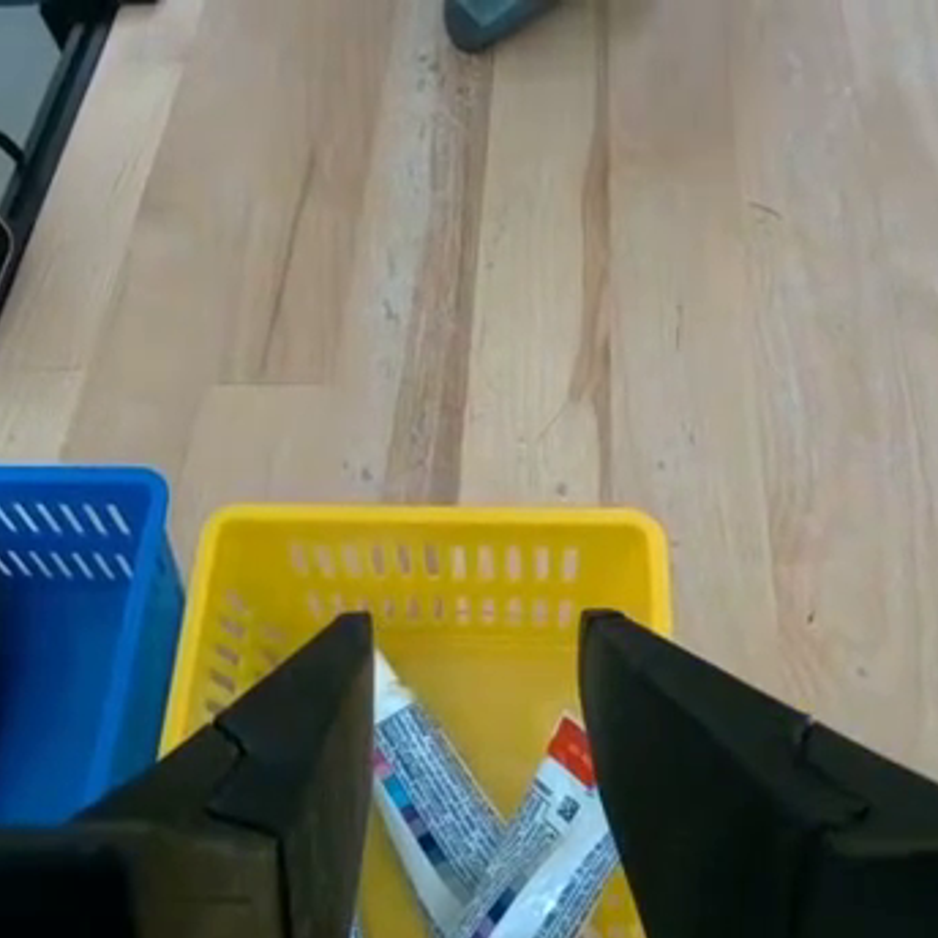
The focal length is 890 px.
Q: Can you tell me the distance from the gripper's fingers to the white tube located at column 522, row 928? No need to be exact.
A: 113mm
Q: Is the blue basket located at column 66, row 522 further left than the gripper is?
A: yes
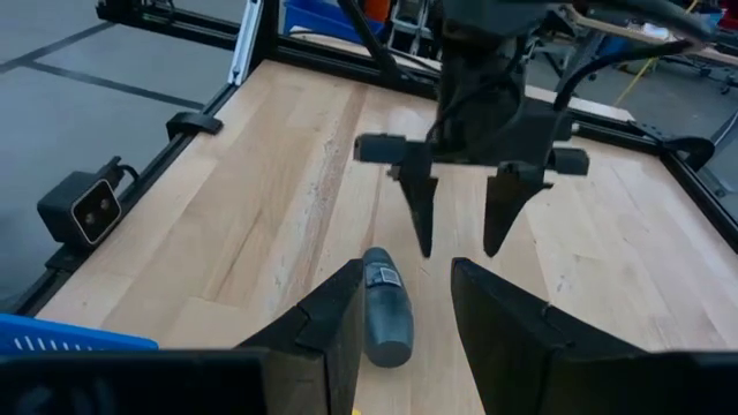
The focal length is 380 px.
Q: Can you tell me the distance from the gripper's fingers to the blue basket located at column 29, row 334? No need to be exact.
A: 230mm
